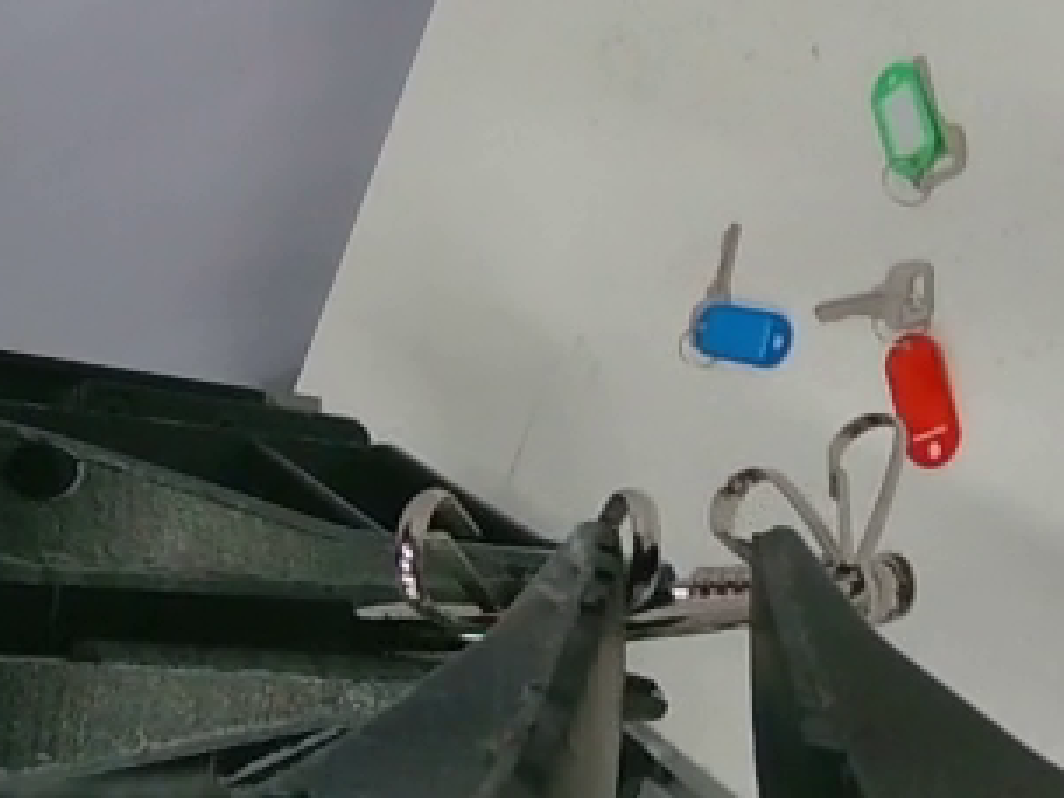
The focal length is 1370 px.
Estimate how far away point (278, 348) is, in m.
0.83
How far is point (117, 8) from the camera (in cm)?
70.5
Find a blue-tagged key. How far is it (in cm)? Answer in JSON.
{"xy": [747, 334], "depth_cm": 53.6}
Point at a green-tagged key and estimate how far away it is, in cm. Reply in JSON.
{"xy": [925, 148], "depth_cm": 49.3}
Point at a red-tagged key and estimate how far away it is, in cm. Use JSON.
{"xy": [918, 376], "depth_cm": 47.5}
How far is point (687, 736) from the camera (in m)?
0.53
